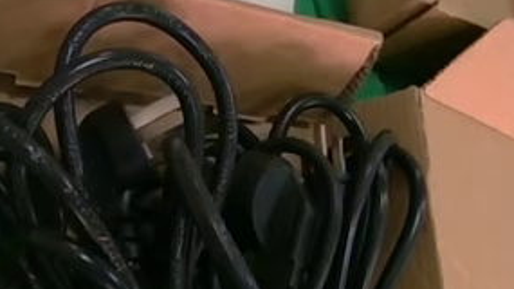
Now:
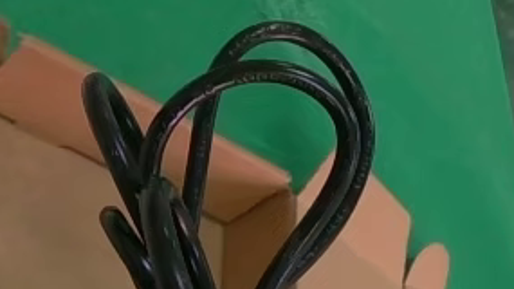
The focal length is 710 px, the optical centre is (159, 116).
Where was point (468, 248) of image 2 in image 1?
out of view
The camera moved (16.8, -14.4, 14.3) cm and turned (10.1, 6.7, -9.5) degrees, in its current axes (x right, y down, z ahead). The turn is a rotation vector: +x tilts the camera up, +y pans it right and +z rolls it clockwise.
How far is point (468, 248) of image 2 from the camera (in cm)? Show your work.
Match in image 1: out of view, so can't triangulate
Estimated depth ≈ 58.8 cm
